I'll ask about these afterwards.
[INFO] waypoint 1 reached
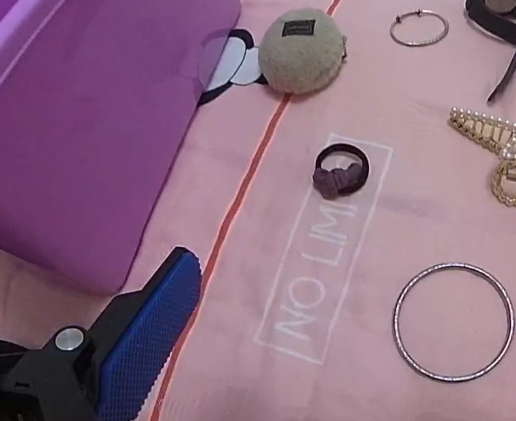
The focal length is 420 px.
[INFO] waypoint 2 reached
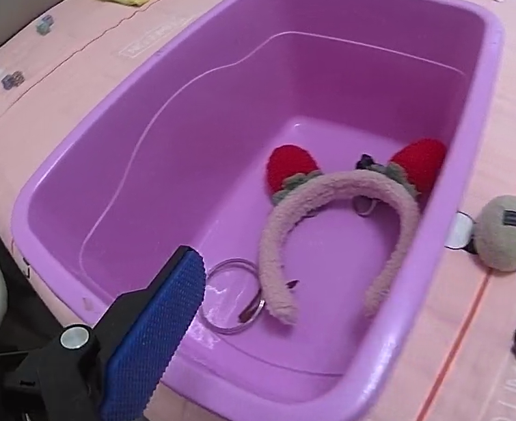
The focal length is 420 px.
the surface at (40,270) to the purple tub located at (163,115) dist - 0.18 metres
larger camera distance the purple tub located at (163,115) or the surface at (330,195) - the surface at (330,195)
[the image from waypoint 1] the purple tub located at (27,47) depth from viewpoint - 0.15 metres
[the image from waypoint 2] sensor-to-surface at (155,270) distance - 0.39 metres
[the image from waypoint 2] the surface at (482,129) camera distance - 0.22 metres
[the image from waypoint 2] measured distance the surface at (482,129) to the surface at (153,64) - 0.25 metres
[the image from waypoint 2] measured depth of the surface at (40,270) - 0.22 metres
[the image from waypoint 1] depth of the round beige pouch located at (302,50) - 0.29 metres
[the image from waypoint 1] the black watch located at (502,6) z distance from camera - 0.29 metres
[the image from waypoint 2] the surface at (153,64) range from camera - 0.32 metres
